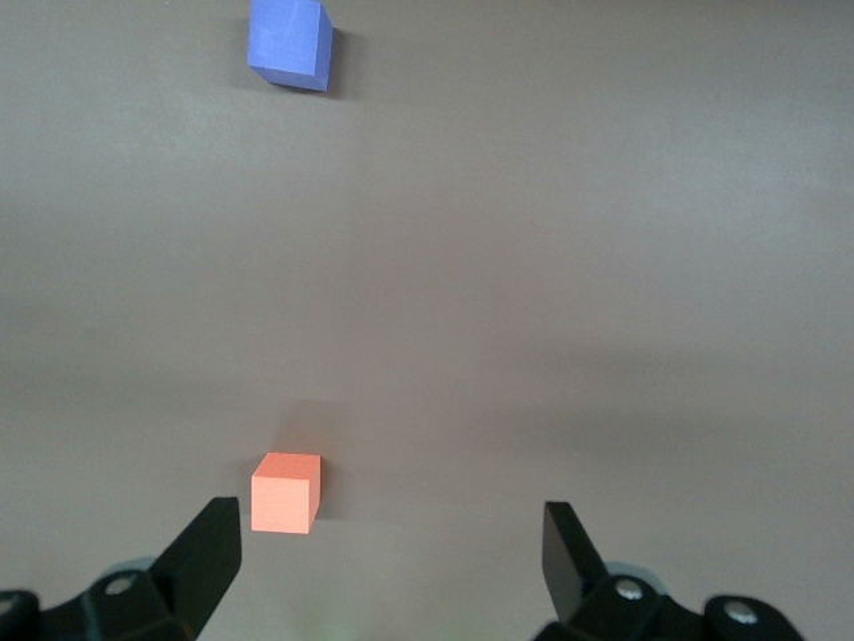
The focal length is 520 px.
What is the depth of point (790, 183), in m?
0.54
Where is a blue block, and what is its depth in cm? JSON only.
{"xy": [288, 52], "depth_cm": 44.9}
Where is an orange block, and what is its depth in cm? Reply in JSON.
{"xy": [286, 480], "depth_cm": 53.7}
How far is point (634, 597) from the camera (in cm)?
10.0
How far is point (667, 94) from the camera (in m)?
0.52
